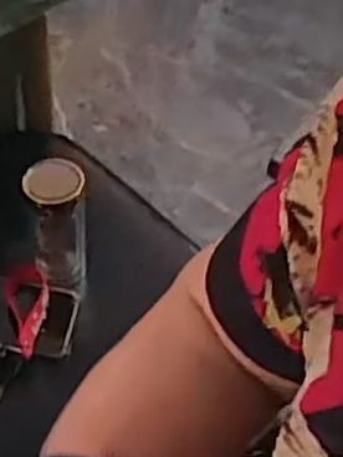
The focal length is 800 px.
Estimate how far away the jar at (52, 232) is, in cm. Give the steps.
Edges: (53, 157), (54, 286)
Physical size ≈ 12.8 cm
Size in the image = √((54 − 53)² + (286 − 157)²) = 129 px
Distance = focal length × physical size / size in the image = 800 × 12.8 / 129 = 79.4 cm
